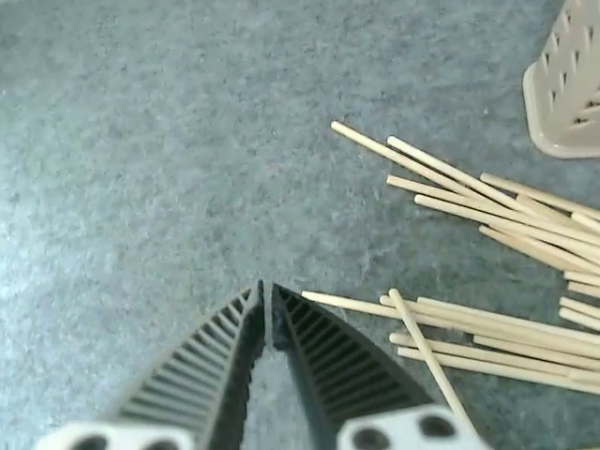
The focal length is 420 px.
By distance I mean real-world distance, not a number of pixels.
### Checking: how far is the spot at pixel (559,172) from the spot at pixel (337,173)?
133 mm.

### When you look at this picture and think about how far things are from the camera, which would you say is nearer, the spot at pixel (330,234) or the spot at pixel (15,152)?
The spot at pixel (330,234).

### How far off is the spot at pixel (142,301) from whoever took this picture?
277 mm.

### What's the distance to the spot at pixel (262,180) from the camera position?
291 mm.

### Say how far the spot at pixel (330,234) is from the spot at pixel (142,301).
130 mm.

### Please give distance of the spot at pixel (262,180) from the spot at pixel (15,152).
213 mm.

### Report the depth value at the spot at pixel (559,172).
254 mm.

